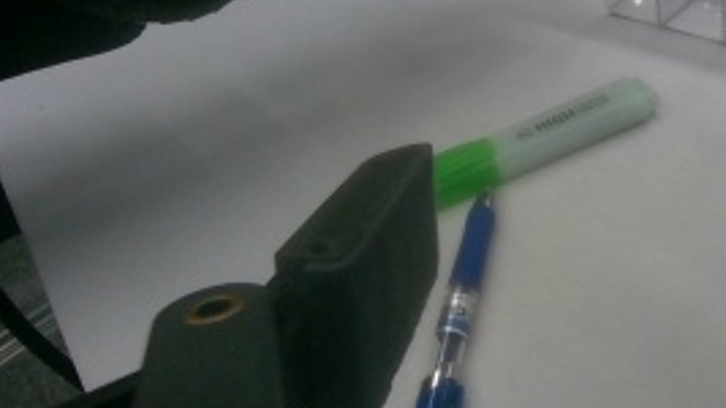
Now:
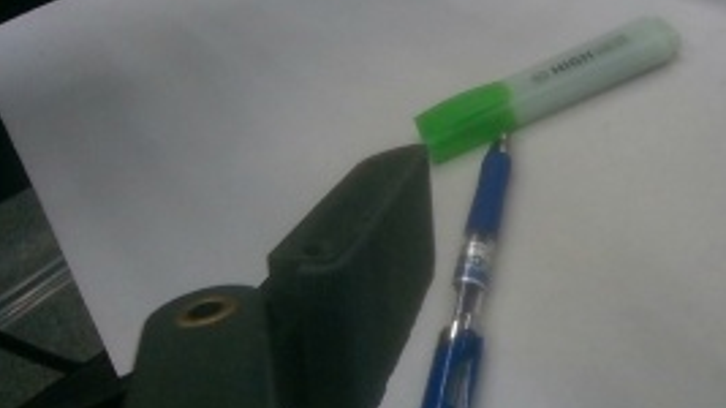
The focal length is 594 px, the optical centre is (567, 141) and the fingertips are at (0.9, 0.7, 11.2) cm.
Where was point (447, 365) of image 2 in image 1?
out of view
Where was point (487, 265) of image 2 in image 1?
[469, 315]
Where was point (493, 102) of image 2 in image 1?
[479, 157]
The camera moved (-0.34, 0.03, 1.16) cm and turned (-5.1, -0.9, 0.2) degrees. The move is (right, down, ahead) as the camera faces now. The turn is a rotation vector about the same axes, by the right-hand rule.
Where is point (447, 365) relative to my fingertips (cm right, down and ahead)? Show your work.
In image 1: out of view, so can't triangulate
Depth by eye ≈ 17.5 cm
Right of the camera = (x - centre x) · depth / focal length = (447 - 567) · 17.5 / 594 = -3.5 cm
Down from the camera = (y - centre y) · depth / focal length = (365 - 141) · 17.5 / 594 = 6.6 cm
Offset = (right, down, depth) - fingertips = (-3.5, 6.6, 17.5) - (0.9, 0.7, 11.2) = (-4.4, 5.9, 6.3) cm
Is that point where the fingertips would close? no
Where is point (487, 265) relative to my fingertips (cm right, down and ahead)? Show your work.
In image 1: (469, 315)
Lens distortion: small
Without the rotation = (469, 315) rotated by (5.1, 0.9, -0.2) degrees = (481, 259)
Shift in x = 481 - 487 = -6 px, too small to triangulate
Depth by eye ≈ 20.1 cm
Right of the camera = (x - centre x) · depth / focal length = (487 - 567) · 20.1 / 594 = -2.7 cm
Down from the camera = (y - centre y) · depth / focal length = (265 - 141) · 20.1 / 594 = 4.2 cm
Offset = (right, down, depth) - fingertips = (-2.7, 4.2, 20.1) - (0.9, 0.7, 11.2) = (-3.6, 3.5, 8.9) cm
Is that point where the fingertips would close? no
